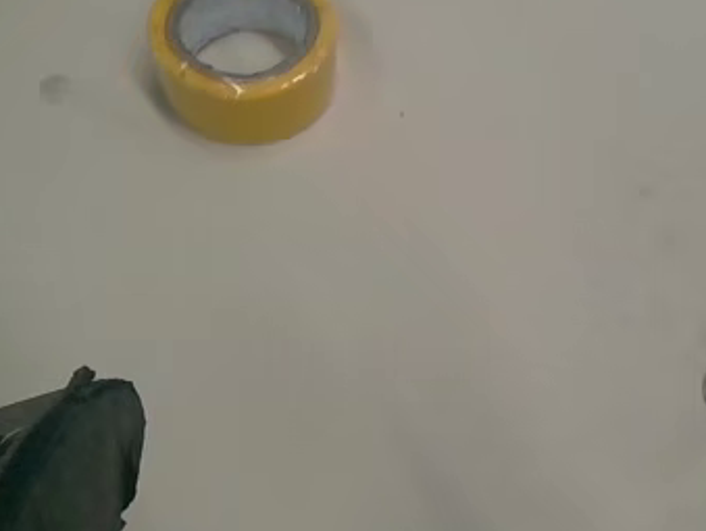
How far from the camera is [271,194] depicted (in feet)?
0.58

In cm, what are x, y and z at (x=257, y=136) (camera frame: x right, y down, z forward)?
(-2.1, -2.8, 18.2)

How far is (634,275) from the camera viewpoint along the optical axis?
169mm

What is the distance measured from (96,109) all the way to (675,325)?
0.438 feet

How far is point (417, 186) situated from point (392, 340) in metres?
0.04

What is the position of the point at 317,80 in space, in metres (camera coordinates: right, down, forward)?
(-0.008, -0.041, 0.183)

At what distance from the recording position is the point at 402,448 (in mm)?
148

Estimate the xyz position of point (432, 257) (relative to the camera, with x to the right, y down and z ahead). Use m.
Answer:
(0.016, -0.002, 0.170)

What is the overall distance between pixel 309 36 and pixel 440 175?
45 millimetres

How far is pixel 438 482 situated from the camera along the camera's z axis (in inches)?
5.70

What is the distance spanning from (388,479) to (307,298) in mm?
40

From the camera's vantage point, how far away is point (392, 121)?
18.7cm

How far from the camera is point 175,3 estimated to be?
7.27 inches

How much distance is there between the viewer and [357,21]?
0.658 ft

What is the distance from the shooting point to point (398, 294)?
0.541ft

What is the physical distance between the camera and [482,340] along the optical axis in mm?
160

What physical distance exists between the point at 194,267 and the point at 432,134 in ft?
0.20
